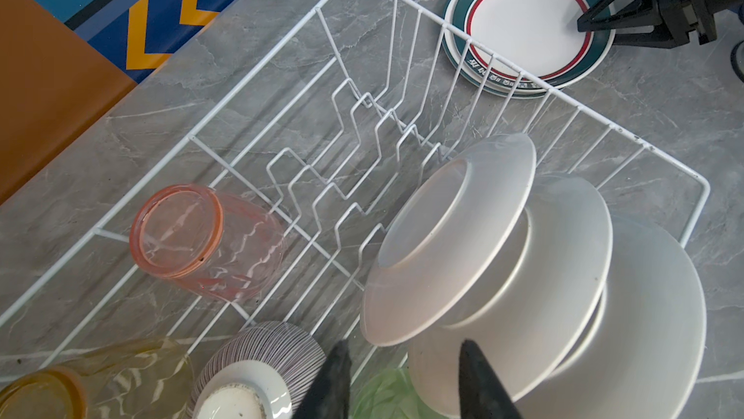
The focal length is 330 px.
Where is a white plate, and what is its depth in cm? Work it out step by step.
Position in the image: (526, 330)
Opposite edges: (439, 412), (602, 199)
Apparent span = sqrt((602 - 439)**2 + (412 - 199)**2) = 268 px
True span ~ 14.9 cm
Depth = focal length * true span / apparent span = 330 * 14.9 / 268 = 18.3 cm
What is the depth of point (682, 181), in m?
0.35
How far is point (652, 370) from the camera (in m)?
0.15
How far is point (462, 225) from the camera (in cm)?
19.2
